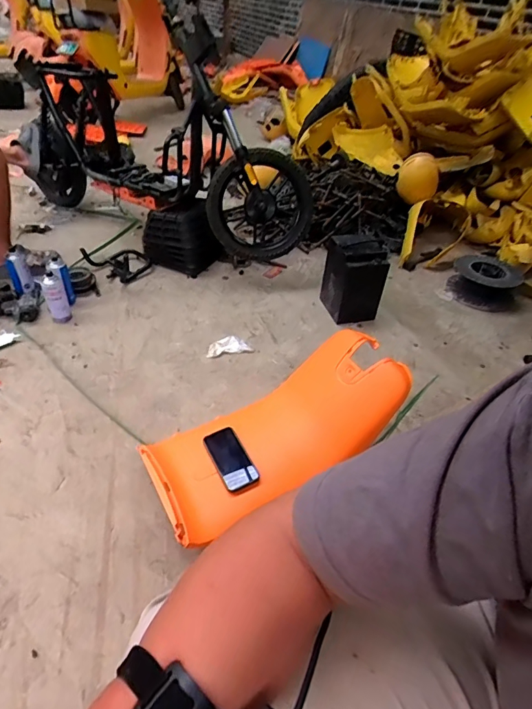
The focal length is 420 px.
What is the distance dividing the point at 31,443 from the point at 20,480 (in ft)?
0.363

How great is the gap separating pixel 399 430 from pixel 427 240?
109.5cm

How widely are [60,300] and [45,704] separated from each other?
108.2cm

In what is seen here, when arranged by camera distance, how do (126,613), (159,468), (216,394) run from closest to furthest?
(126,613)
(159,468)
(216,394)

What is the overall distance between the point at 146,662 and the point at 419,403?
1118mm

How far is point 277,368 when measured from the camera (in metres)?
1.366

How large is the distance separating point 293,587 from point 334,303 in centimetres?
126.3

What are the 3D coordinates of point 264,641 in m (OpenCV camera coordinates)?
(-0.001, 0.193, 0.286)

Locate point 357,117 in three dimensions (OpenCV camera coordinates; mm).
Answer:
(437, -1128, 2023)

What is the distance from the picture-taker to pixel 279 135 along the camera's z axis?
241.9 cm

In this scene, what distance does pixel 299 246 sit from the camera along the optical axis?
188.9 centimetres

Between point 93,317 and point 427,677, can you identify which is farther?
point 93,317

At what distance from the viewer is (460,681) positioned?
367 mm

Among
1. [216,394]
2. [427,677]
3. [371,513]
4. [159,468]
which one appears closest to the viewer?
[371,513]

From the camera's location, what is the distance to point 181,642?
0.276m

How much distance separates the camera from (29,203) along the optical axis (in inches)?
78.80

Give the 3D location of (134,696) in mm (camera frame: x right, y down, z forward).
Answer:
(-80, 209, 259)

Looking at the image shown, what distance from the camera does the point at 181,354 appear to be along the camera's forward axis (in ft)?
4.636

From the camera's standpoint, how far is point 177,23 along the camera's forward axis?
1.262 m

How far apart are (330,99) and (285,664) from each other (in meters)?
2.352

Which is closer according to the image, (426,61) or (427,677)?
(427,677)

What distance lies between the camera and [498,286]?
1.603m

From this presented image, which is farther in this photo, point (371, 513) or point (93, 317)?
point (93, 317)
